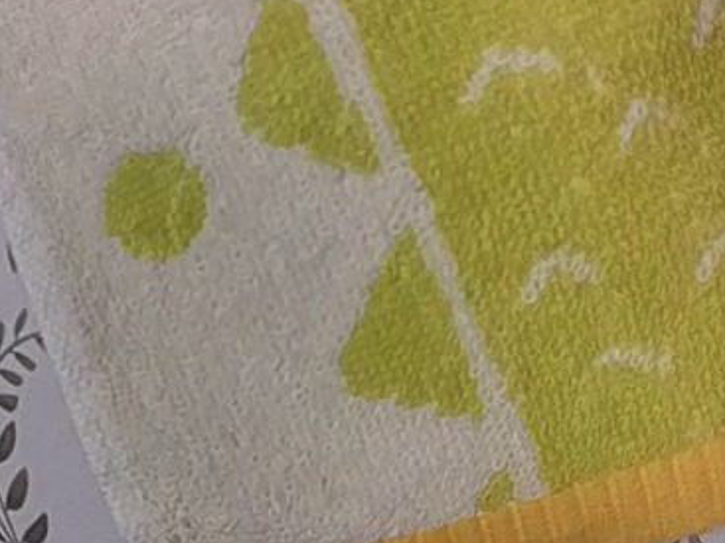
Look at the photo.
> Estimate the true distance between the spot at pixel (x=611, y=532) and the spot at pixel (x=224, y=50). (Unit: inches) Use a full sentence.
The straight-line distance between the spot at pixel (x=611, y=532) and the spot at pixel (x=224, y=50) is 3.1 inches.
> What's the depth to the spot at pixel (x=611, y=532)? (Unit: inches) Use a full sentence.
From the viewpoint of this photo, the spot at pixel (x=611, y=532) is 3.2 inches away.
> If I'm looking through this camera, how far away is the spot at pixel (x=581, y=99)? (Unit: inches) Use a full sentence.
The spot at pixel (x=581, y=99) lies at roughly 2.8 inches from the camera.
